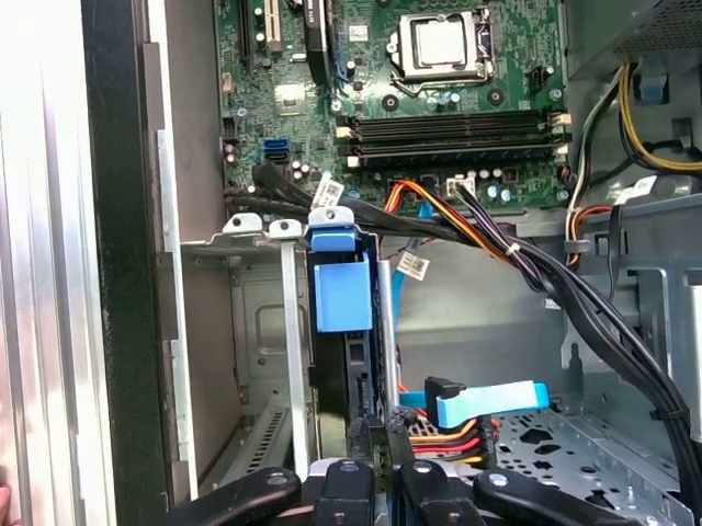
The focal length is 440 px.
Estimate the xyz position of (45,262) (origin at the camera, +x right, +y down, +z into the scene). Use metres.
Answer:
(-0.229, -0.004, 0.321)

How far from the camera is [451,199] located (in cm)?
30.7

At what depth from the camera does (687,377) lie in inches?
6.69

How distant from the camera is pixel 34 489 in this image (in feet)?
1.062

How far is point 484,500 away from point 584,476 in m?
0.161

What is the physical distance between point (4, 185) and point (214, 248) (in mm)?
235

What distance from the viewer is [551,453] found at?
0.834ft

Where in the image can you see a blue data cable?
(494, 402)

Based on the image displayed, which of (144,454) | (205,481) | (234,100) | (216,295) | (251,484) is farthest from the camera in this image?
(234,100)

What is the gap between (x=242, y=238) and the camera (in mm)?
182

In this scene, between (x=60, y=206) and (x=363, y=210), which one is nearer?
(x=363, y=210)

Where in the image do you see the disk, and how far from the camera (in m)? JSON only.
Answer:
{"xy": [341, 294], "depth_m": 0.167}

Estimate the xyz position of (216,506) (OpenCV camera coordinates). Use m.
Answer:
(-0.030, 0.054, 0.096)

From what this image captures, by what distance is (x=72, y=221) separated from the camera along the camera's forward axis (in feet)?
1.053

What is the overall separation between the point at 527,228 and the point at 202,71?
0.246 meters

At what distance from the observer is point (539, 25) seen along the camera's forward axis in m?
0.310

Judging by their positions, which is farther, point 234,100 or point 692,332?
point 234,100

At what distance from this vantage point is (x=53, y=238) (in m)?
0.321

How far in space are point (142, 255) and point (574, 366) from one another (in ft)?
0.823
